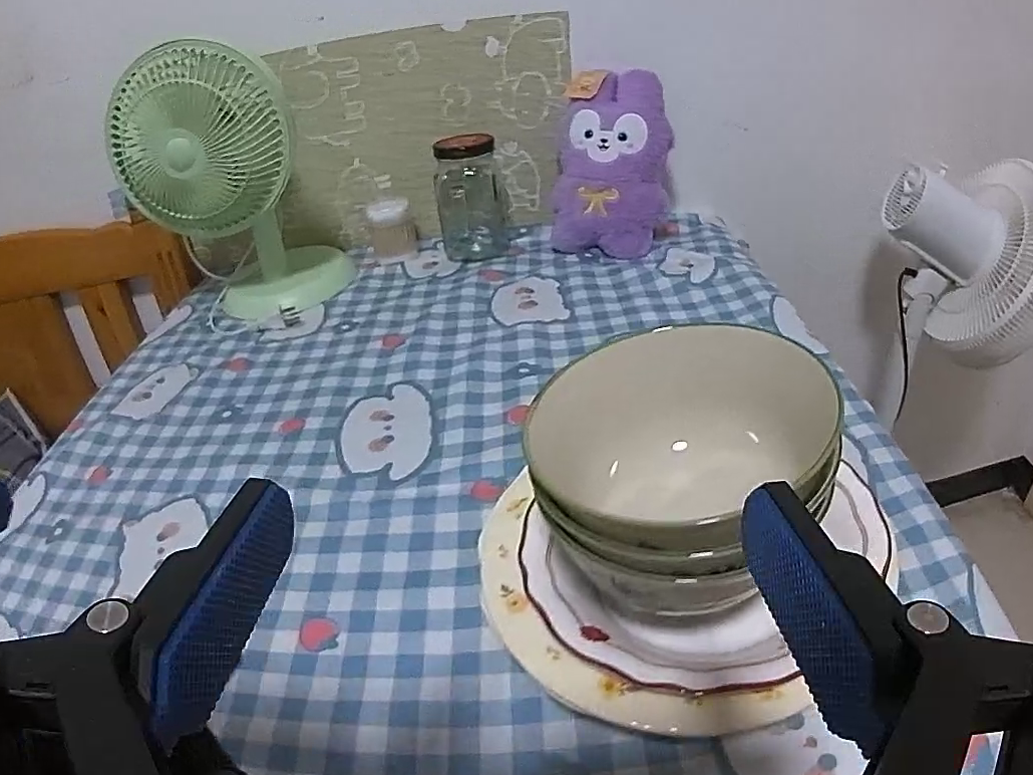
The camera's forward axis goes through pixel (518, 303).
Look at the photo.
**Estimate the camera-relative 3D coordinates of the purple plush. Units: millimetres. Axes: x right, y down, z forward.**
(115, -202, 666)

